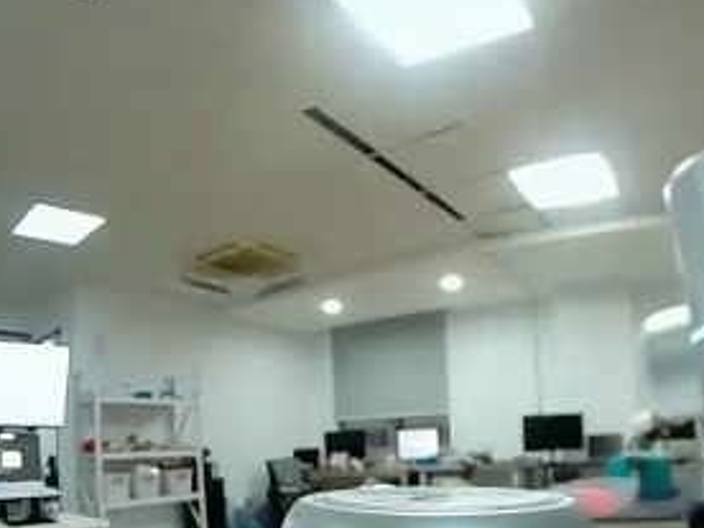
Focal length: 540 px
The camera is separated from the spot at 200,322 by 551.9 cm.
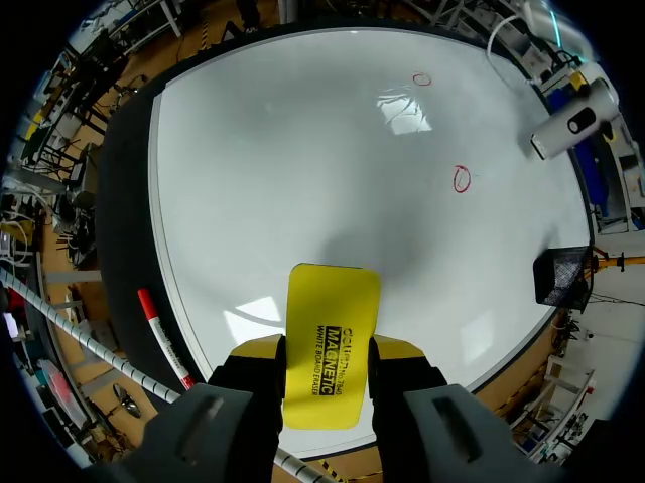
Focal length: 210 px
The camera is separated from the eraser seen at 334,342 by 9.6 cm.
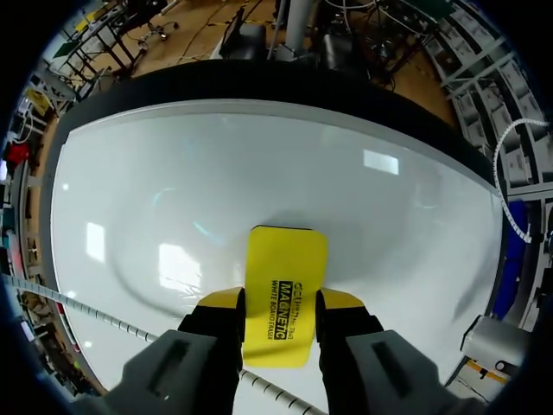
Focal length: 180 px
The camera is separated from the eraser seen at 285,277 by 9.5 cm.
